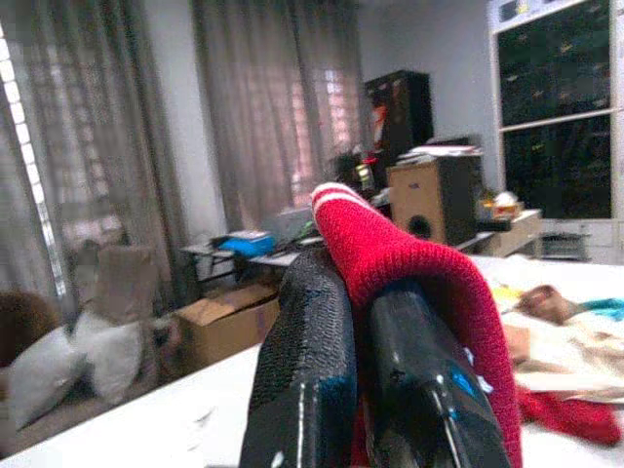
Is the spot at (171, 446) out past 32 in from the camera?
no
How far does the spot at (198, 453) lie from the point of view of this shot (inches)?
20.8 in from the camera.
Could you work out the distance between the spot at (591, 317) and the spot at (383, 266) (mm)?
Just about 684 mm.
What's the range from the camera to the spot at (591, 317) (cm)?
The depth is 60.1 cm.
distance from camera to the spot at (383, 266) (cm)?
Roughly 7.0 cm from the viewpoint.
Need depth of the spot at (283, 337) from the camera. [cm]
The spot at (283, 337) sits about 6.7 cm away.
